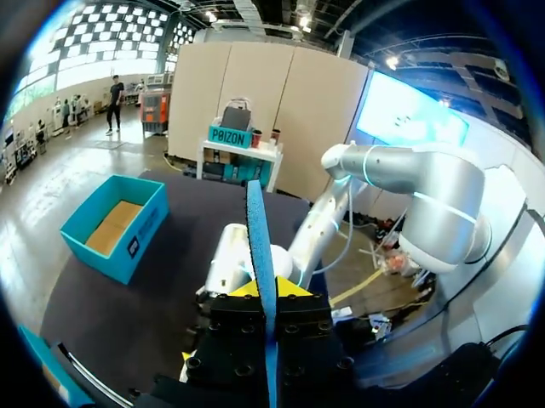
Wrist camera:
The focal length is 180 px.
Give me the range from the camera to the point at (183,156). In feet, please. 8.3 feet
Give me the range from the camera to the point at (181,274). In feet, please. 1.6 feet
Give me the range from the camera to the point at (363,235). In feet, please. 7.1 feet
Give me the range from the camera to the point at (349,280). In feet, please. 5.1 feet
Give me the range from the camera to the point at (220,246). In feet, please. 1.4 feet
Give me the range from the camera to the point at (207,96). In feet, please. 6.2 feet
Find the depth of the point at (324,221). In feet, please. 1.5 feet
